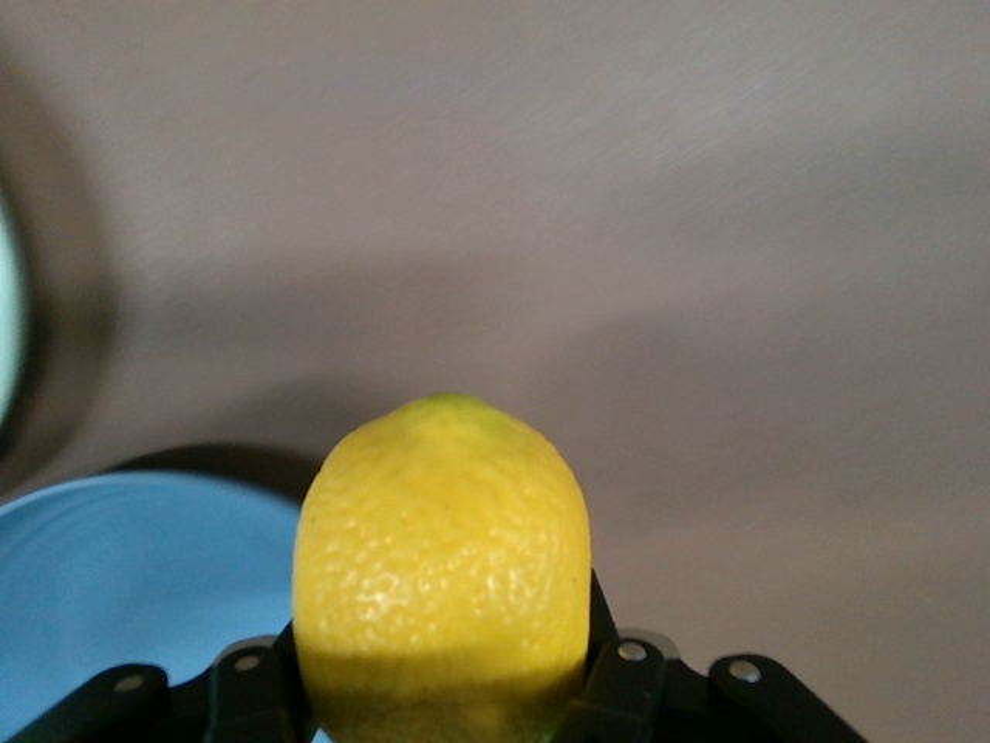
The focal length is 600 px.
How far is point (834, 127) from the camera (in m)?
0.204
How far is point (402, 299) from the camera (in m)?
0.212
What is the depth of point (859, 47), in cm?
19.8
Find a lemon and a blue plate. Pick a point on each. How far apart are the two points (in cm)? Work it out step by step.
Lemon: at (441, 573), depth: about 10.1 cm
Blue plate: at (160, 568), depth: about 22.6 cm
Gap in the image plane: about 12.6 cm
Depth gap = 22.6 - 10.1 = 12.5 cm
Straight-line distance = sqrt(gap in the image plane^2 + depth gap^2) = sqrt(12.6^2 + 12.5^2) = 17.7 cm
